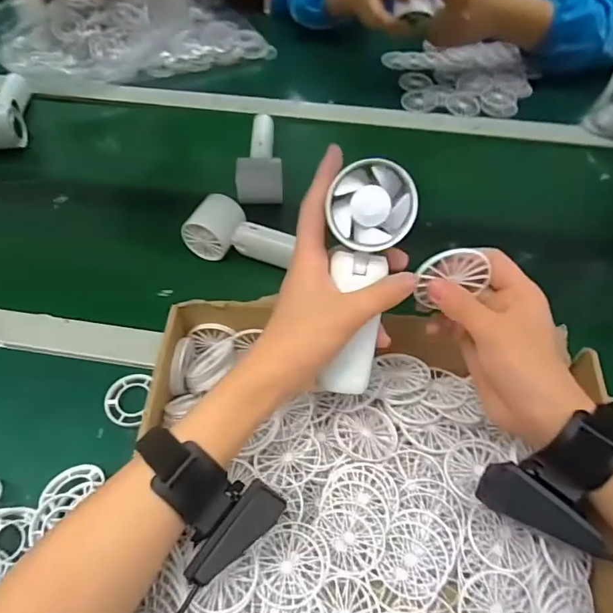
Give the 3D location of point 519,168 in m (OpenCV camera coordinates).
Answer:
(0.336, -0.216, 0.800)

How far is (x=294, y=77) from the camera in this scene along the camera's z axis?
99.2 cm

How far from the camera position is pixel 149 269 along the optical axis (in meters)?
0.927

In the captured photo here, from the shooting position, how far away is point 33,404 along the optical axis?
1.448 ft

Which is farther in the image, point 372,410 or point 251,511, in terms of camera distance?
point 372,410

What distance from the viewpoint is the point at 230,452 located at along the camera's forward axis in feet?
0.950

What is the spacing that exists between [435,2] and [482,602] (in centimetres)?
72.4

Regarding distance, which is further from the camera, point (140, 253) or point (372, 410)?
point (140, 253)

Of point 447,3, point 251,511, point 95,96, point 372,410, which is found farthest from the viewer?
point 95,96

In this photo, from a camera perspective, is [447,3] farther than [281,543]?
Yes

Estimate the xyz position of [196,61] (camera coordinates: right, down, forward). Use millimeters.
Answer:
(-182, -394, 797)

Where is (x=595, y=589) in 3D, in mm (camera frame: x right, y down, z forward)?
(201, 199, 332)

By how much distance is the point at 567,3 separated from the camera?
0.734 meters

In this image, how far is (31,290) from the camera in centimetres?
77.8

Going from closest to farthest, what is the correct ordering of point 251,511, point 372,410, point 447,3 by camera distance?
1. point 251,511
2. point 372,410
3. point 447,3

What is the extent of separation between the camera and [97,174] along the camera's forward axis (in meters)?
0.985

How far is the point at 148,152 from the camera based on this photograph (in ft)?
3.379

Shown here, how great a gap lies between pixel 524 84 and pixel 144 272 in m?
0.722

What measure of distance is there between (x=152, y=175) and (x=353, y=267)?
0.861m

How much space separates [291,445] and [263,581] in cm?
9.7

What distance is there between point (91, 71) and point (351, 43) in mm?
478

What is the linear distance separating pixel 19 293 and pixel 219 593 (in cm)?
65.6

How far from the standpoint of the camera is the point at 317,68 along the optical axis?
3.205 ft
